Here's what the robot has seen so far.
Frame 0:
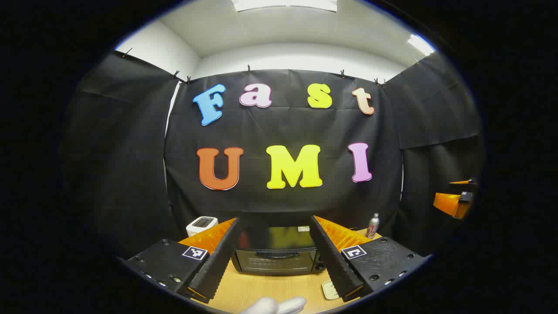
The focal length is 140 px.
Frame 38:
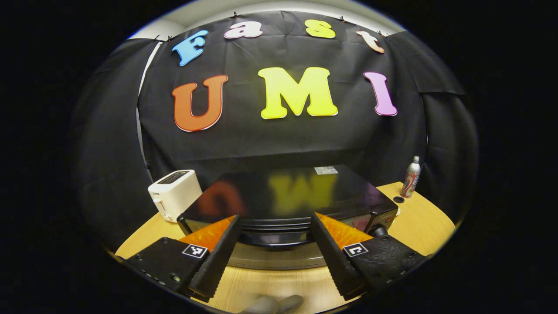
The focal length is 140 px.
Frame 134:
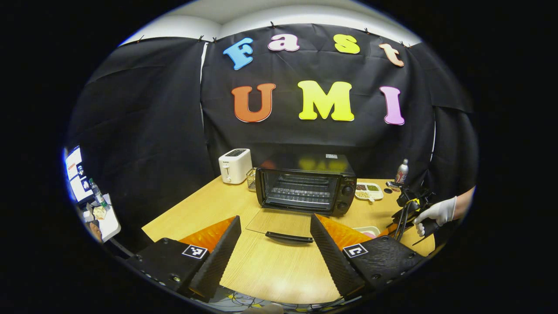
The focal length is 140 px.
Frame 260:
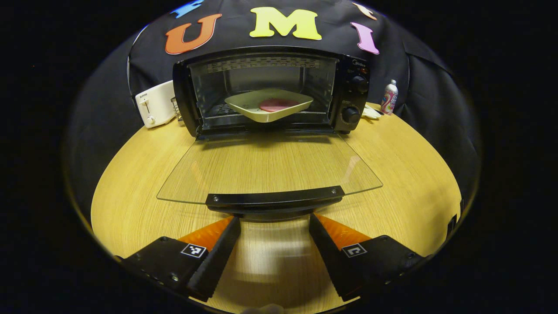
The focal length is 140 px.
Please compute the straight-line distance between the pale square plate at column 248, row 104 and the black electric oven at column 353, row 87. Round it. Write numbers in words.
nineteen centimetres
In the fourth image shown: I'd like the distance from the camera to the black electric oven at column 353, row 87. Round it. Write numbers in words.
seventeen centimetres
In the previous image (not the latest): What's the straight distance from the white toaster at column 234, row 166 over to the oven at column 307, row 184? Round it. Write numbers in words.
thirty-five centimetres
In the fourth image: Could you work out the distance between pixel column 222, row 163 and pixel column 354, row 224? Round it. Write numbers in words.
twenty-one centimetres
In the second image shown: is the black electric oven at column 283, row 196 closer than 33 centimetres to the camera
yes
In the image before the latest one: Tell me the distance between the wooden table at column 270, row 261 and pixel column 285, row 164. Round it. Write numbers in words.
thirty-six centimetres
